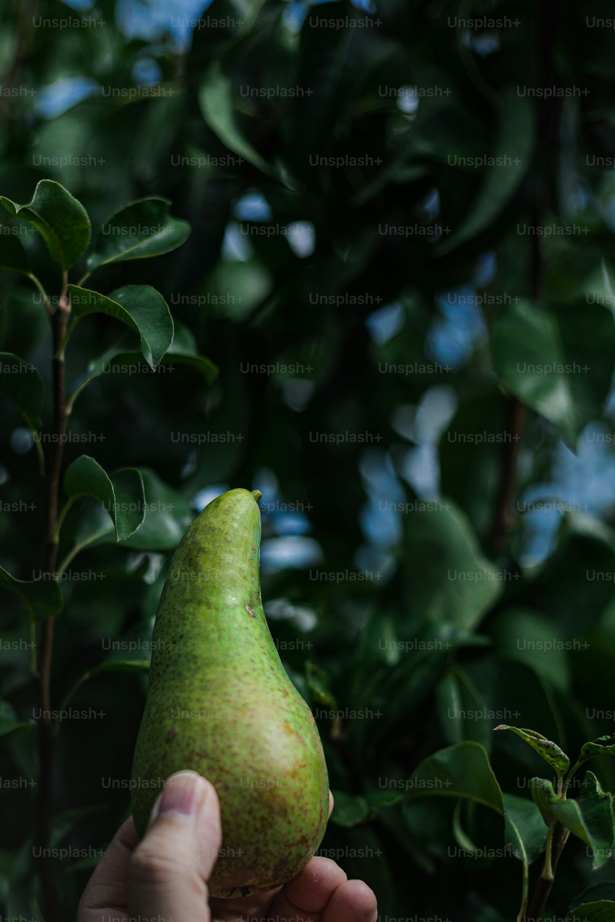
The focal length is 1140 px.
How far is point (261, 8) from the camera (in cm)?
56.4
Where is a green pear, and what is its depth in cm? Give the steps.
Pixel: (232, 705)
Edge pixels: (201, 512), (262, 890)
Size in pixels = sqrt((262 - 201)^2 + (890 - 512)^2) = 383 px
Physical size: about 11.7 cm
Distance = focal length * physical size / size in pixels = 1140 * 11.7 / 383 = 34.8 cm
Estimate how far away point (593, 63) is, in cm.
57.2
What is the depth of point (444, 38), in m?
0.58
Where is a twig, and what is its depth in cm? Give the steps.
Pixel: (46, 628)
Edge pixels: (46, 918), (64, 273)
Size in pixels = sqrt((64 - 46)^2 + (918 - 273)^2) = 645 px
Physical size: about 24.5 cm
Distance = focal length * physical size / size in pixels = 1140 * 24.5 / 645 = 43.3 cm
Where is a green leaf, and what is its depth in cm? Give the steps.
Pixel: (474, 787)
Edge pixels: (433, 754), (531, 848)
Size in pixels = sqrt((531 - 433)^2 + (848 - 754)^2) = 136 px
Physical size: about 4.8 cm
Distance = focal length * physical size / size in pixels = 1140 * 4.8 / 136 = 40.2 cm
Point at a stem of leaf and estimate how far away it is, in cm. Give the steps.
Pixel: (68, 699)
Edge pixels: (53, 735), (84, 672)
Size in pixels = sqrt((84 - 53)^2 + (735 - 672)^2) = 70 px
Physical size: about 2.7 cm
Distance = focal length * physical size / size in pixels = 1140 * 2.7 / 70 = 44.0 cm
